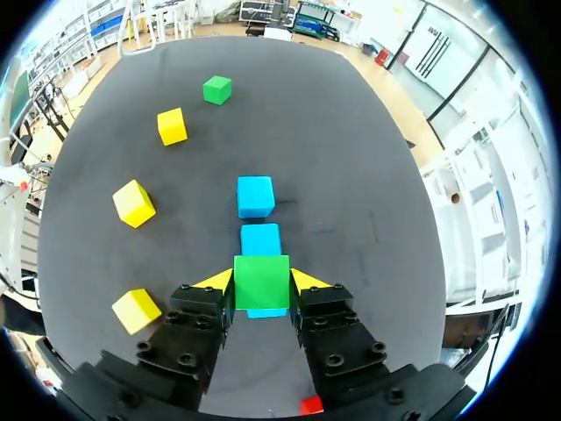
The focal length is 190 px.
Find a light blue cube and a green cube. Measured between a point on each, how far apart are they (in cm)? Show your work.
Light blue cube: at (256, 195), depth ≈ 15.7 cm
Green cube: at (261, 276), depth ≈ 8.9 cm
Offset across the image ≈ 4.5 cm
Depth offset = 15.7 - 8.9 = 6.8 cm
Distance = √(offset across the image² + depth offset²) = √(4.5² + 6.8²) = 8.2 cm
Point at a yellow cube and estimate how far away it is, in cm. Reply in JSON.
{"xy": [135, 309], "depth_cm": 10.1}
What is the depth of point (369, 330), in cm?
14.9
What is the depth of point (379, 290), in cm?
16.7
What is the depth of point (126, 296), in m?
0.103
